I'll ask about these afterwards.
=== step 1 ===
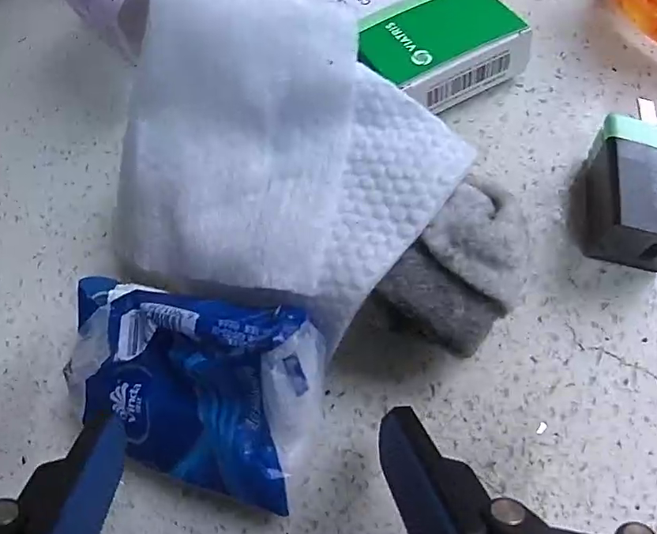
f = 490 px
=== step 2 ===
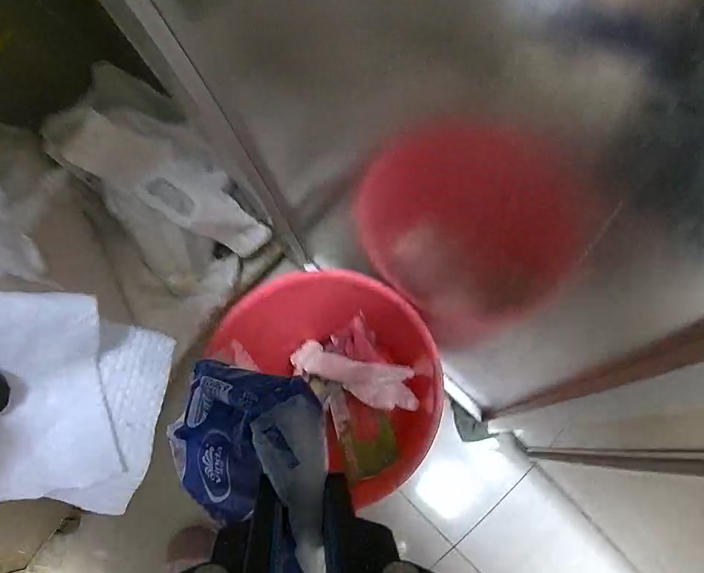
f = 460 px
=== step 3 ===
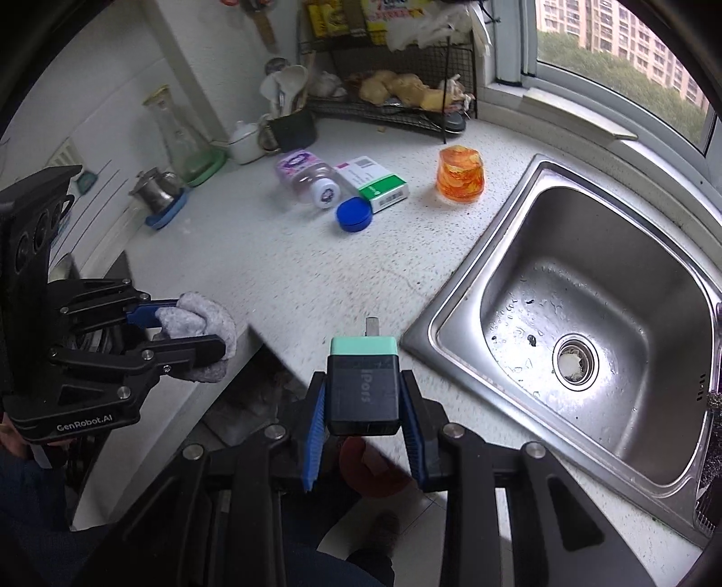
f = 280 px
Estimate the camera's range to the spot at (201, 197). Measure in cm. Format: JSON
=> {"value_cm": 48.8}
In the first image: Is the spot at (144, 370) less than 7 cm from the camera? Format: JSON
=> {"value": false}
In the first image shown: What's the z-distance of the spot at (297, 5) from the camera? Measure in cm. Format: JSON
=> {"value_cm": 11.7}
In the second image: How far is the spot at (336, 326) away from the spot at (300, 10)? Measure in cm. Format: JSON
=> {"value_cm": 32.2}
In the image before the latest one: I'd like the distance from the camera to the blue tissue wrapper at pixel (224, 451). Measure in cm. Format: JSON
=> {"value_cm": 12.9}
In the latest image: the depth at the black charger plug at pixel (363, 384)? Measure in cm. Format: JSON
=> {"value_cm": 10.4}
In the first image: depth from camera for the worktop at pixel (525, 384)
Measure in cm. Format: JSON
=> {"value_cm": 13.4}
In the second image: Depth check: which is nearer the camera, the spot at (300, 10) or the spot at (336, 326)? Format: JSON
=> {"value": "spot at (300, 10)"}
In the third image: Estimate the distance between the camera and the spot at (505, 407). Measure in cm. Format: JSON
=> {"value_cm": 20.6}
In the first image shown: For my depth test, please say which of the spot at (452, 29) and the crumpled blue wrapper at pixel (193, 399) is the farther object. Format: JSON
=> {"value": "spot at (452, 29)"}
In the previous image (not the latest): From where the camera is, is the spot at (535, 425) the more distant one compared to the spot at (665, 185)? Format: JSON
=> {"value": true}
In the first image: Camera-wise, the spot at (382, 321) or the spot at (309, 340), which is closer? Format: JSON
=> {"value": "spot at (309, 340)"}
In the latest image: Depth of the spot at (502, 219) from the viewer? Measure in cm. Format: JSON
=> {"value_cm": 30.3}
